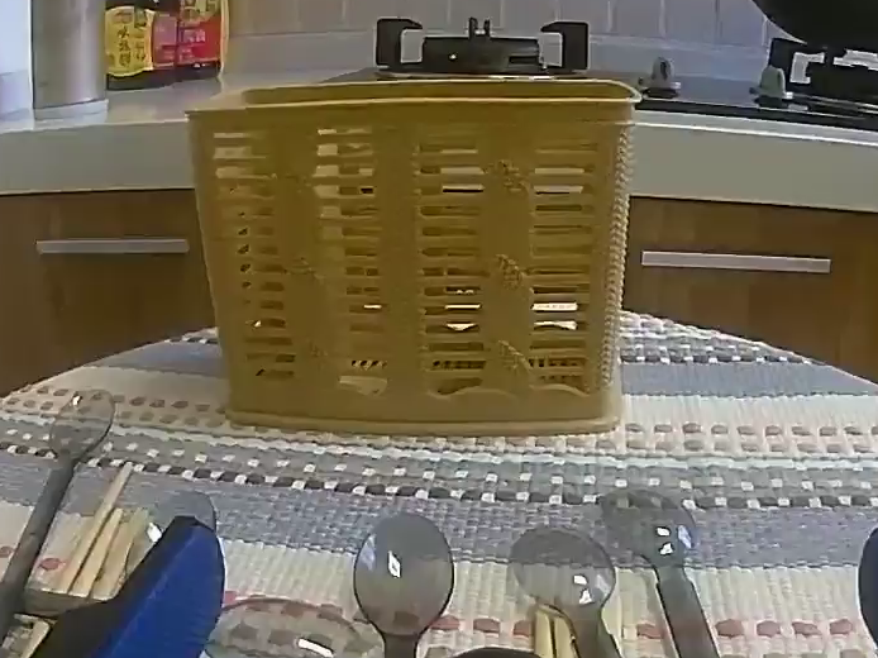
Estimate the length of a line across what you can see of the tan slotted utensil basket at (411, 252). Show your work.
True size ≈ 17.8 cm
Opposite edges: (206, 256), (623, 256)
Size in pixels = 623 - 206 = 417 px
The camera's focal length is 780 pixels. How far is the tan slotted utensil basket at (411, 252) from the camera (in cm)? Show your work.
Depth = focal length * true size / size in pixels = 780 * 17.8 / 417 = 33.3 cm
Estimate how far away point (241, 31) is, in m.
1.026
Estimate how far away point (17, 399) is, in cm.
34.8
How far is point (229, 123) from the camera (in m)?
0.286
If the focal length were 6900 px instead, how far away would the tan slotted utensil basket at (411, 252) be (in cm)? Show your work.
Depth = focal length * true size / size in pixels = 6900 * 17.8 / 417 = 294.5 cm
